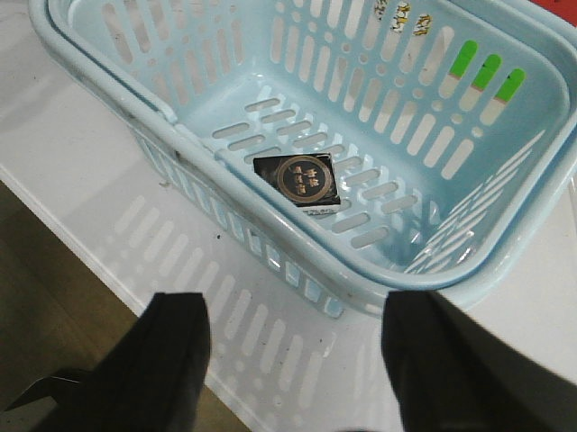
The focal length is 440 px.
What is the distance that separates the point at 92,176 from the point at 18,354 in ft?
3.12

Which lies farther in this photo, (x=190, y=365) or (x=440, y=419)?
(x=190, y=365)

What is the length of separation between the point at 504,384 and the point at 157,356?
0.06 meters

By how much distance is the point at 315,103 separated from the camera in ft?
1.52

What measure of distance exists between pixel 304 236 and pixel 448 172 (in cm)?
24.4

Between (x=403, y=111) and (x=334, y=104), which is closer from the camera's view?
(x=403, y=111)

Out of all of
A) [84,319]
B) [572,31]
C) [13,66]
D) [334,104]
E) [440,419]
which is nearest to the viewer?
[440,419]

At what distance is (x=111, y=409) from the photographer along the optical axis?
0.07 m

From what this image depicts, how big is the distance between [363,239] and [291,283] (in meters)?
0.08

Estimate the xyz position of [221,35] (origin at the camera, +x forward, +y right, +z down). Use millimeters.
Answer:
(412, -59, -157)

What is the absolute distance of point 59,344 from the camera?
1148mm

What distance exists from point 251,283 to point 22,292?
3.544ft

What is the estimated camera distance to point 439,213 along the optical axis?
41.6 cm

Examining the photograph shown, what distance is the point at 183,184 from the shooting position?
384 mm

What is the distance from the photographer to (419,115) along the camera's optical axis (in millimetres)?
383

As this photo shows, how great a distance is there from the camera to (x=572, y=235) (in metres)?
0.42

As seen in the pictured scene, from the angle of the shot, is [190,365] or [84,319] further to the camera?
[84,319]

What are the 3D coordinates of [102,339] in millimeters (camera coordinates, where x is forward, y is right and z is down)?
(1158, -474, 348)

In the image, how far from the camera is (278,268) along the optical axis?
0.37m

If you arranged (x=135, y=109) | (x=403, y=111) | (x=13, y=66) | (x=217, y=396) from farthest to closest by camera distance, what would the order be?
(x=13, y=66) > (x=403, y=111) > (x=217, y=396) > (x=135, y=109)

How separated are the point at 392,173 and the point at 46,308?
1.10 m

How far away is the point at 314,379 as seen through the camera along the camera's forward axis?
1.156 ft

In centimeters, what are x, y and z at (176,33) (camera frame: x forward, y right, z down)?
(36.8, -9.0, -14.2)
